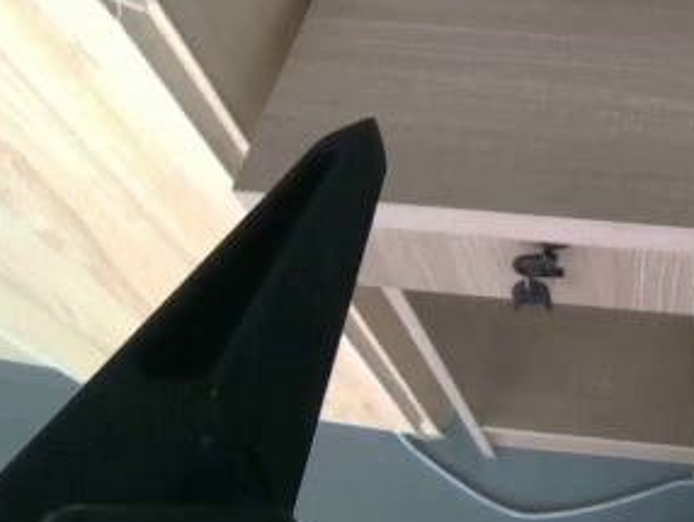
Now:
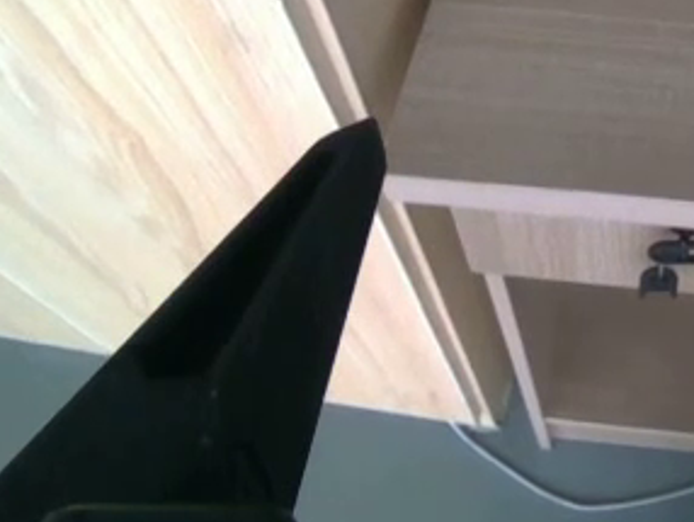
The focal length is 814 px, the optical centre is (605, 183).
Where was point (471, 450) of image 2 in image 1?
[417, 458]
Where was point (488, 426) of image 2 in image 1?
[432, 434]
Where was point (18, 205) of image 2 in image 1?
out of view
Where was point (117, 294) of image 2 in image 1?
[39, 307]
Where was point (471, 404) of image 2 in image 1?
[408, 413]
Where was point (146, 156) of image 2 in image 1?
[32, 173]
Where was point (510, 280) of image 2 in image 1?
[409, 293]
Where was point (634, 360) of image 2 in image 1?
[575, 368]
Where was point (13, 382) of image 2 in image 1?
out of view
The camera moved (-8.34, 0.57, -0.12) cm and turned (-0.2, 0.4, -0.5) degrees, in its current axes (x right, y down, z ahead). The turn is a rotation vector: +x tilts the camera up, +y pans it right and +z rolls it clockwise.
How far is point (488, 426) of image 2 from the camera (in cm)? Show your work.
Match in image 1: (432, 434)
Lens distortion: small
Without the rotation = (432, 434) rotated by (0.2, -0.4, 0.5) degrees = (424, 430)
Shift in x = 424 - 488 = -64 px
Pixels from centre = 424 - 605 = -181 px
Depth = (focal length * move right - pixels from centre * move ahead) / shift = (814 * (-8.34) - (-181) * (-0.12)) / (-64) = (-6788.76 - 21.72) / (-64) = -6810.48 / (-64) = 106.4 cm
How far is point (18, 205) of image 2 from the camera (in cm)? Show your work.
Match in image 1: out of view, so can't triangulate
Estimated depth ~ 66.3 cm
